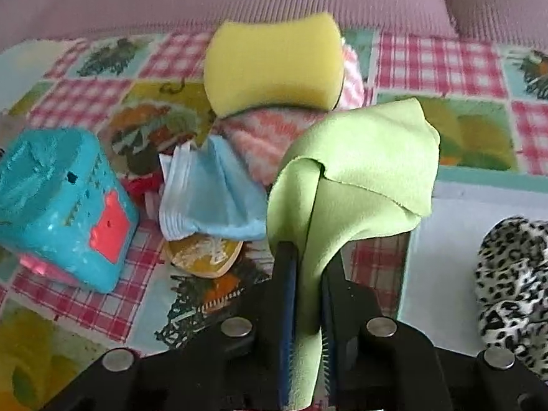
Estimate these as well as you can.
- Which way across the photo must the pink knit cloth at 270,137 be dragged so that it reaches the turquoise plastic box at 59,204? Answer right or left.
= left
- To get to the leopard-print scrunchie, which way along the depth axis does the yellow sponge move, closer to the camera or farther from it?
= closer
- To get the light green cloth at 357,173 over to the blue face mask, would it have to move closer to the camera or farther from the camera?
= farther
- The pink knit cloth at 270,137 is fixed in place; which horizontal direction should the leopard-print scrunchie be shifted to reach it?
= left
- Looking at the turquoise plastic box at 59,204, would the yellow sponge have to come closer to the camera or go farther from it to end up there?
= closer
- The turquoise plastic box at 59,204 is the destination. Which way should the yellow sponge be pushed: left or right?
= left
